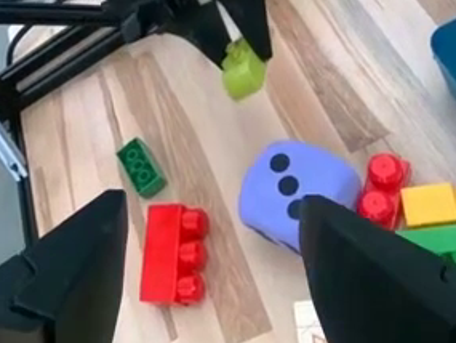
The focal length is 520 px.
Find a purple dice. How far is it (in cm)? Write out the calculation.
Pixel: (295, 170)
Edges: (270, 240), (324, 149)
Size in pixels = sqrt((324 - 270)**2 + (240 - 149)**2) = 106 px
Physical size ~ 8.5 cm
Depth = focal length * physical size / size in pixels = 520 * 8.5 / 106 = 41.7 cm
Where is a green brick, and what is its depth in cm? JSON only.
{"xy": [144, 175], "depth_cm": 56.6}
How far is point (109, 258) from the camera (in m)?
0.087
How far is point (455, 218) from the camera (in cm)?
39.5
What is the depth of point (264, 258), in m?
0.484
